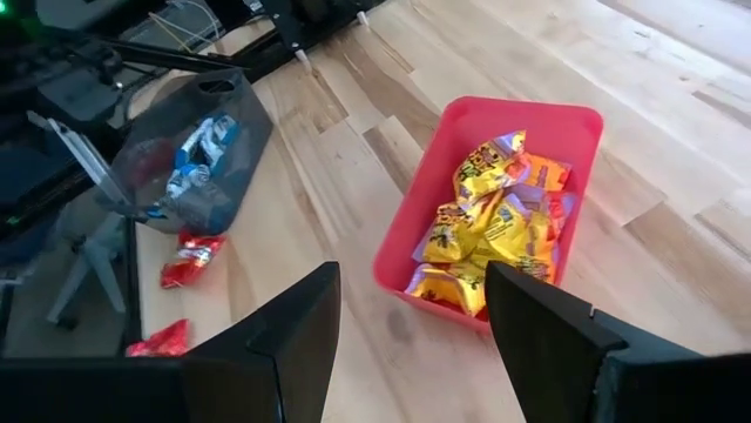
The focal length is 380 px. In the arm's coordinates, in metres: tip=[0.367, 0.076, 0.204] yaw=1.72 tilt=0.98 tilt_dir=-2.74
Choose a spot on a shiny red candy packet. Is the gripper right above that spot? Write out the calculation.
Shiny red candy packet: pixel (181, 272)
Where the gripper would land: (501, 386)
Offset right in the picture ≈ -0.316 m
Offset up in the picture ≈ 0.126 m
Picture right, in the arm's axes = (cos(yaw), sin(yaw)) = (cos(1.72), sin(1.72)) = (-0.149, 0.989)
Picture up, in the arm's axes = (-sin(yaw), cos(yaw)) = (-0.989, -0.149)
Move = offset right × picture right + offset up × picture up = -0.316 × (-0.149, 0.989) + 0.126 × (-0.989, -0.149) = (-0.078, -0.331) m
Goal = tip + move = (0.367, 0.076) + (-0.078, -0.331) = (0.289, -0.255) m
Distance to move = √((-0.078)² + (-0.331)²) = 0.340 m
Lined up (within 0.02 m)? 0.340 ≥ 0.02, so no
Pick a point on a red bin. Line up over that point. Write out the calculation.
Red bin: pixel (565, 127)
Where the gripper would land: (501, 386)
Offset right in the picture ≈ 0.086 m
Offset up in the picture ≈ 0.183 m
Picture right, in the arm's axes = (cos(yaw), sin(yaw)) = (cos(1.72), sin(1.72)) = (-0.149, 0.989)
Picture up, in the arm's axes = (-sin(yaw), cos(yaw)) = (-0.989, -0.149)
Move = offset right × picture right + offset up × picture up = 0.086 × (-0.149, 0.989) + 0.183 × (-0.989, -0.149) = (-0.194, 0.058) m
Goal = tip + move = (0.367, 0.076) + (-0.194, 0.058) = (0.173, 0.134) m
Distance to move = √((-0.194)² + 0.058²) = 0.202 m
Already lined up (within 0.02 m)? 0.202 ≥ 0.02, so no
